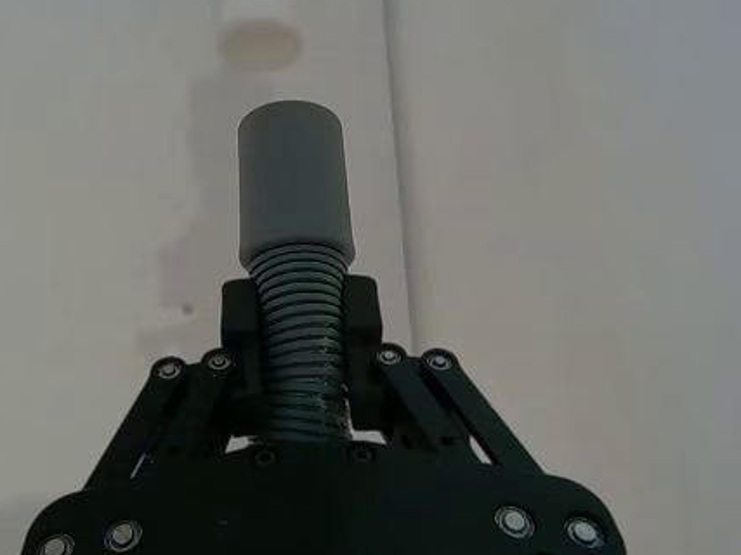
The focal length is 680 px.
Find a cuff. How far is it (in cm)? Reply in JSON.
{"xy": [292, 181], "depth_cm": 17.3}
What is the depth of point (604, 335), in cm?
33.9
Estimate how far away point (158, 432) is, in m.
0.137
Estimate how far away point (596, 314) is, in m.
0.346
